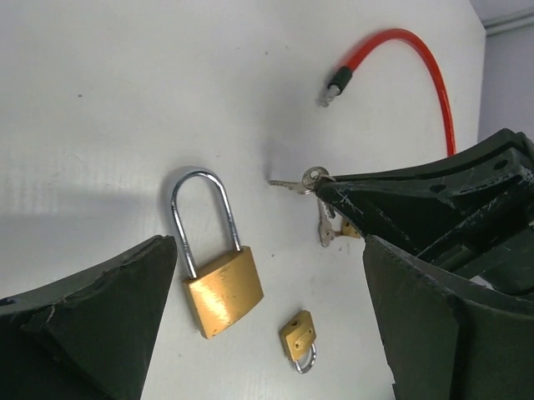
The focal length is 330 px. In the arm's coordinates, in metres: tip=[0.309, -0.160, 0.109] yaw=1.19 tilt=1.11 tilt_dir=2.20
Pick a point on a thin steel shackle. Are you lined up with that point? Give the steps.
Thin steel shackle: pixel (195, 171)
Where the gripper would land if lowered straight down: (167, 229)
Gap right in the picture: about 0.017 m
Gap up in the picture: about 0.039 m
Picture right, in the arm's axes = (cos(yaw), sin(yaw)) = (cos(1.19), sin(1.19)) = (0.372, 0.928)
Picture up, in the arm's axes = (-sin(yaw), cos(yaw)) = (-0.928, 0.372)
Move = gap right * picture right + gap up * picture up = 0.017 * (0.372, 0.928) + 0.039 * (-0.928, 0.372) = (-0.030, 0.030) m
Goal = tip + move = (0.309, -0.160) + (-0.030, 0.030) = (0.279, -0.130) m
Distance to move = sqrt((-0.030)^2 + 0.030^2) = 0.042 m
Lined up (within 0.02 m)? 0.042 >= 0.02, so no
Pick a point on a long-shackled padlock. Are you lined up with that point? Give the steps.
Long-shackled padlock: pixel (223, 291)
Where the gripper would land if lowered straight down: (167, 229)
Gap right in the picture: about 0.034 m
Gap up in the picture: about -0.045 m
Picture right, in the arm's axes = (cos(yaw), sin(yaw)) = (cos(1.19), sin(1.19)) = (0.372, 0.928)
Picture up, in the arm's axes = (-sin(yaw), cos(yaw)) = (-0.928, 0.372)
Move = gap right * picture right + gap up * picture up = 0.034 * (0.372, 0.928) + (-0.045) * (-0.928, 0.372) = (0.054, 0.015) m
Goal = tip + move = (0.309, -0.160) + (0.054, 0.015) = (0.363, -0.145) m
Distance to move = sqrt(0.054^2 + 0.015^2) = 0.056 m
Lined up (within 0.02 m)? 0.056 >= 0.02, so no
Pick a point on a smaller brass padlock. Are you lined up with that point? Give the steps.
Smaller brass padlock: pixel (297, 335)
Where the gripper would land if lowered straight down: (167, 229)
Gap right in the picture: about 0.122 m
Gap up in the picture: about -0.104 m
Picture right, in the arm's axes = (cos(yaw), sin(yaw)) = (cos(1.19), sin(1.19)) = (0.372, 0.928)
Picture up, in the arm's axes = (-sin(yaw), cos(yaw)) = (-0.928, 0.372)
Move = gap right * picture right + gap up * picture up = 0.122 * (0.372, 0.928) + (-0.104) * (-0.928, 0.372) = (0.142, 0.075) m
Goal = tip + move = (0.309, -0.160) + (0.142, 0.075) = (0.451, -0.085) m
Distance to move = sqrt(0.142^2 + 0.075^2) = 0.161 m
Lined up (within 0.02 m)? 0.161 >= 0.02, so no
